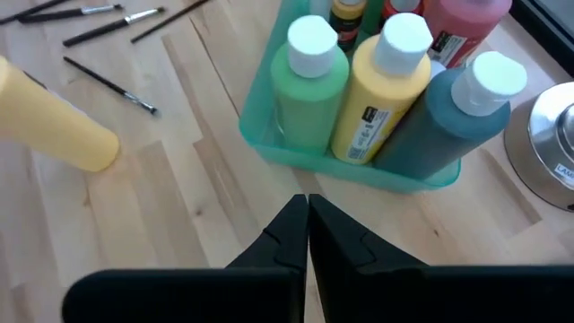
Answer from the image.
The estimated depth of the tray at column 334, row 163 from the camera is 252 mm.
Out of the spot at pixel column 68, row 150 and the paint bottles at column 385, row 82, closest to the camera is the paint bottles at column 385, row 82.
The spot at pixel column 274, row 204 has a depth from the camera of 292 mm.
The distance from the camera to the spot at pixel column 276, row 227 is 77 mm.
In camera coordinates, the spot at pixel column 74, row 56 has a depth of 356 mm.
